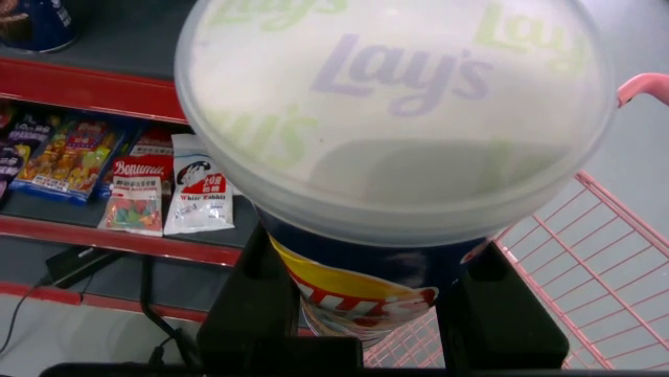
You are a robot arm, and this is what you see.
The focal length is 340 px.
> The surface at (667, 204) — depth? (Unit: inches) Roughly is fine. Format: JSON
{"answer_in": 63}
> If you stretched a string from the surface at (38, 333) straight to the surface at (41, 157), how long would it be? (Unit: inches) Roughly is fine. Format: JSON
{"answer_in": 25}
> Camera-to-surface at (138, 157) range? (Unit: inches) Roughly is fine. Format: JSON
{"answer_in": 29}
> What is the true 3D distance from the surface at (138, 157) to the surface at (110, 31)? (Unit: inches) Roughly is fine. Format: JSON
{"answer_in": 17}
